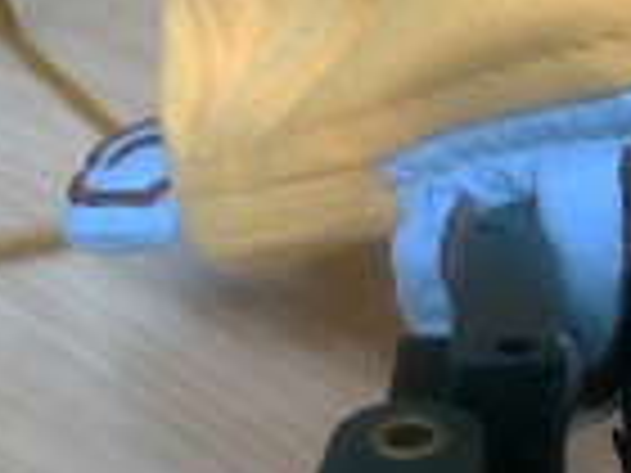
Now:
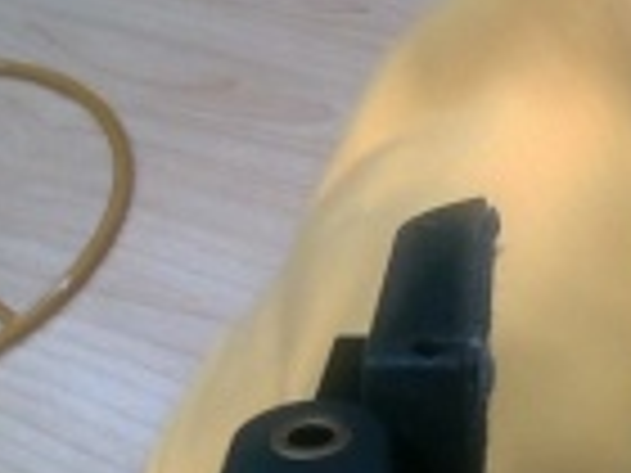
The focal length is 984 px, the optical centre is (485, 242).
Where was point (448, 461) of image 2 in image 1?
on the gripper
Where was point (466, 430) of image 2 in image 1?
on the gripper
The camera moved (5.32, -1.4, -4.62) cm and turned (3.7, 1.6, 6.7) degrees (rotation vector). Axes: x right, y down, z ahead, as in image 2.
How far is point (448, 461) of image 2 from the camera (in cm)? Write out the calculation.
In image 1: it moves with the camera, so can't triangulate
Depth by eye ≈ 7.7 cm
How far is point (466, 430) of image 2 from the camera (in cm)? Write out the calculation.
In image 1: it moves with the camera, so can't triangulate
Depth by eye ≈ 7.6 cm
